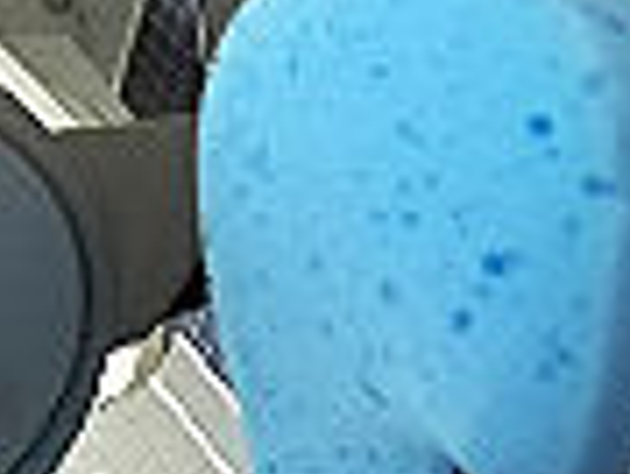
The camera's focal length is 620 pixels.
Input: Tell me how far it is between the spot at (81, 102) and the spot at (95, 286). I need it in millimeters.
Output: 979 mm
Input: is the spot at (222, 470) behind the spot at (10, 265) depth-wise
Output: yep
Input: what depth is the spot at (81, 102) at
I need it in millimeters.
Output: 1069 mm
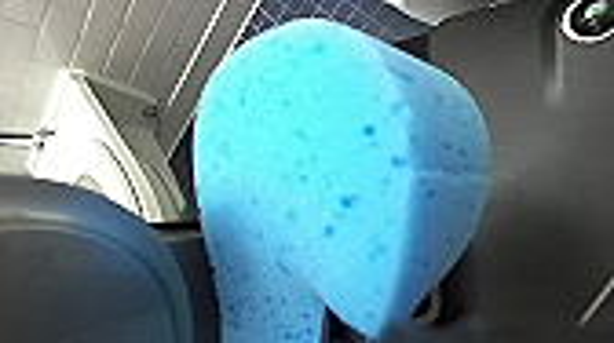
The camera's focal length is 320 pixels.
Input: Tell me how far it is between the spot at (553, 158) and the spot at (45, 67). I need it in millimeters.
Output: 1159 mm
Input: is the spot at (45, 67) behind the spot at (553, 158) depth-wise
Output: yep
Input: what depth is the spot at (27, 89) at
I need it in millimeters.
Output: 891 mm
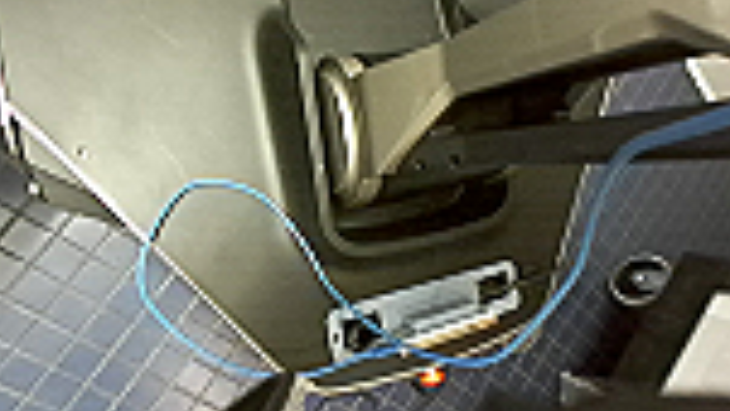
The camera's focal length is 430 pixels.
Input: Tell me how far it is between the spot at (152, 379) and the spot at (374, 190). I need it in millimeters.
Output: 525 mm
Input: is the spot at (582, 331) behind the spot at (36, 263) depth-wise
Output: yep
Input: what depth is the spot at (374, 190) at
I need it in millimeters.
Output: 349 mm
